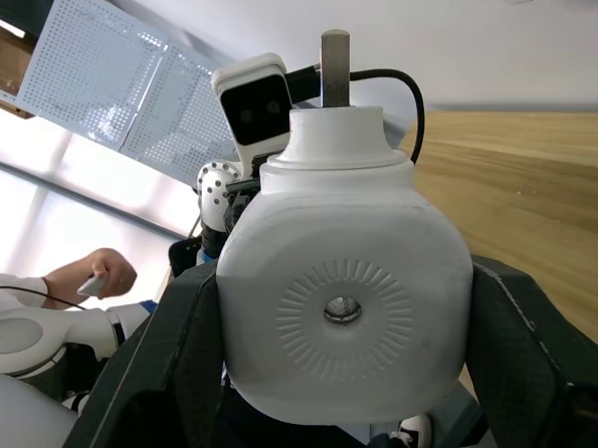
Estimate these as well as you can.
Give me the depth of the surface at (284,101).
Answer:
Around 246 mm.
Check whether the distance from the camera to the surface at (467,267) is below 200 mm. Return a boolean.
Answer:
True
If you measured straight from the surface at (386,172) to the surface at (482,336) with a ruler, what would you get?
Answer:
Around 40 mm.
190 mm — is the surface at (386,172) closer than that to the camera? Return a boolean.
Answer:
True
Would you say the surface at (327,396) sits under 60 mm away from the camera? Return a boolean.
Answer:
False
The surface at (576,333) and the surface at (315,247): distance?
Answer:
Around 47 mm.
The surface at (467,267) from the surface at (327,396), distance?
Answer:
Around 43 mm.
